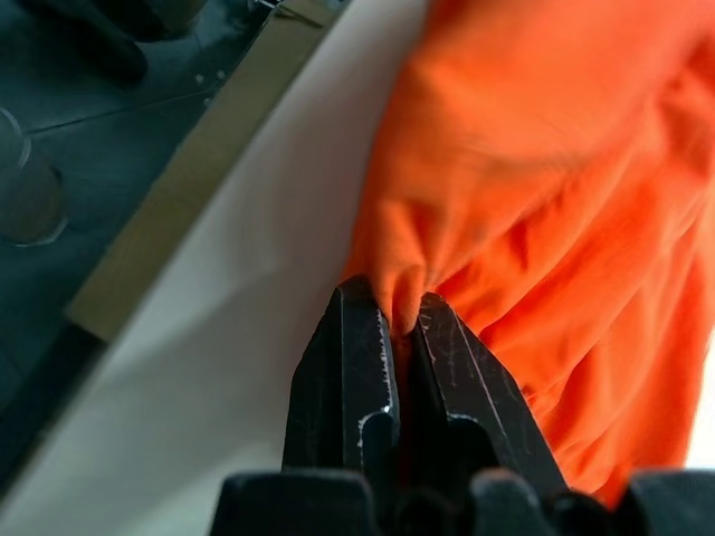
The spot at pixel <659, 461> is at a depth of 6.0 inches.
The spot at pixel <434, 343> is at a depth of 2.8 inches.
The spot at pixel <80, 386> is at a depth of 3.8 inches.
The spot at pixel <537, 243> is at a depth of 4.0 inches.
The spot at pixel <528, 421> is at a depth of 2.4 inches.
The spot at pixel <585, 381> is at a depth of 4.9 inches.
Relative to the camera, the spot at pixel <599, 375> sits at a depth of 5.0 inches.
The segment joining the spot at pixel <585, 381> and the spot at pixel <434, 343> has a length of 3.1 inches.
